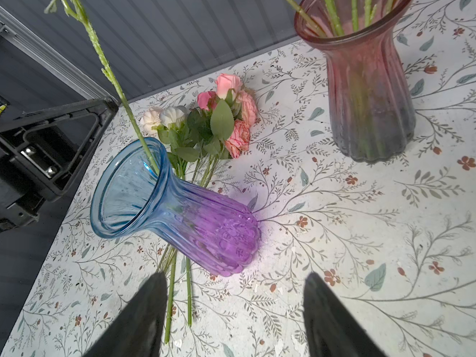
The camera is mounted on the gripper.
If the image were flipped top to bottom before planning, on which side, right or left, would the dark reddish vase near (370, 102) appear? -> right
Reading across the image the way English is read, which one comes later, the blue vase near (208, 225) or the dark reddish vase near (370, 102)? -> the dark reddish vase
